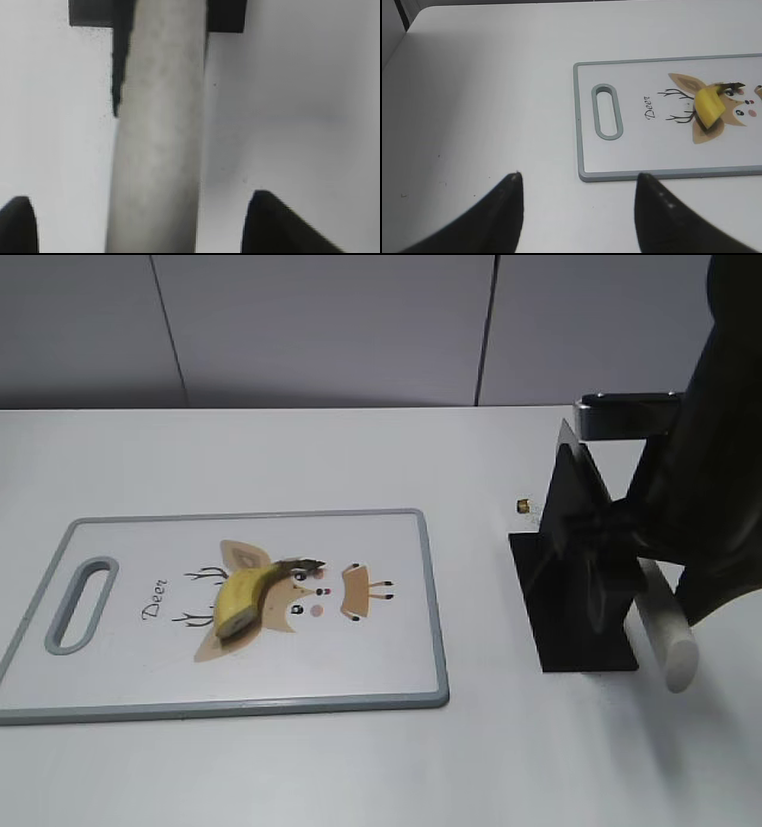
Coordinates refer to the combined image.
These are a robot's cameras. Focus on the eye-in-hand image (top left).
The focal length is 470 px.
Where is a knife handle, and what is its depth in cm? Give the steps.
Location: (158, 112)
Edge pixels: (114, 150), (201, 152)
Size in the image = √((201 - 114)² + (152 - 150)²) = 87 px
Actual size ≈ 1.6 cm
Distance from the camera = focal length × actual size / size in the image = 470 × 1.6 / 87 = 8.6 cm
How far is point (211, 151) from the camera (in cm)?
24.0
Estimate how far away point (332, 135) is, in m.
0.23
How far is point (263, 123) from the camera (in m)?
0.23
